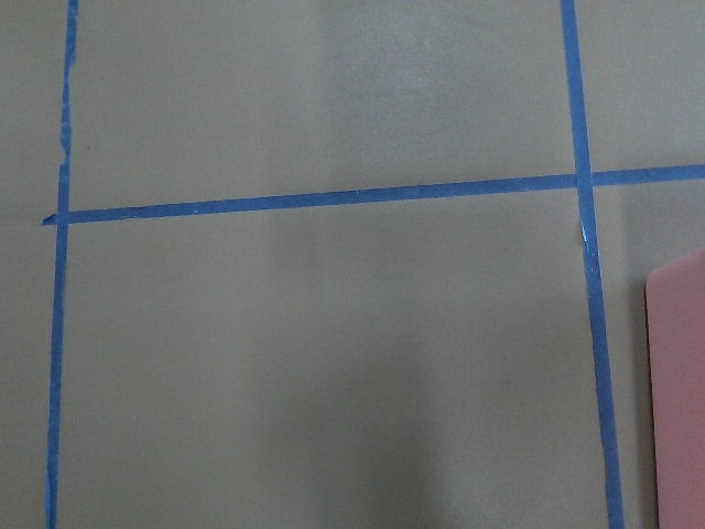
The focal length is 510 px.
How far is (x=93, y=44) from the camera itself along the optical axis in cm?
43.0

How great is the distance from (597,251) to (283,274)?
0.742 ft

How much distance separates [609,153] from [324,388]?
0.265 meters

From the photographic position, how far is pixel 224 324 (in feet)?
1.269

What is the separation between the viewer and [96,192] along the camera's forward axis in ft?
1.357

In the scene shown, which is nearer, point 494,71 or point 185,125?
point 494,71

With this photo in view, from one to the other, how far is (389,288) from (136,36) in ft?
0.980

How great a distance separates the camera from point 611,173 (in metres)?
0.361

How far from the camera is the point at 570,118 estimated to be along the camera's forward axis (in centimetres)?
37.0

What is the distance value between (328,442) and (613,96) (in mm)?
323

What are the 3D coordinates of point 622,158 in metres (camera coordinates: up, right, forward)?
(0.074, 0.191, 0.362)

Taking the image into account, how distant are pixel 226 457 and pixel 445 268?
21.2cm

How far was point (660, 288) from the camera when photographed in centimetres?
31.9

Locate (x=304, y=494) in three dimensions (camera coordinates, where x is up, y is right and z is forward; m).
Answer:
(-0.165, -0.035, 0.362)

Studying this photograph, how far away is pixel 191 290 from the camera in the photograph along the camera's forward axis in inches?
15.49

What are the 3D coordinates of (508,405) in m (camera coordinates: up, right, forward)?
(-0.098, 0.107, 0.353)

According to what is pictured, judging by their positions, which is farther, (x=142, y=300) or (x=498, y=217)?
(x=142, y=300)

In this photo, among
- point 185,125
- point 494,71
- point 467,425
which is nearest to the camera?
point 467,425

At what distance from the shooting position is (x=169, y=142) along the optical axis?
41.0 cm

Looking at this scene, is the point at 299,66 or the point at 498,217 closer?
the point at 498,217

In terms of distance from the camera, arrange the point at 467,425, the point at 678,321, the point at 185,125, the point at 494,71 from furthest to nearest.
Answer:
the point at 185,125
the point at 494,71
the point at 467,425
the point at 678,321

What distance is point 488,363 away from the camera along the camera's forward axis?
358 millimetres

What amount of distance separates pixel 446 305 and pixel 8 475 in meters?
0.364
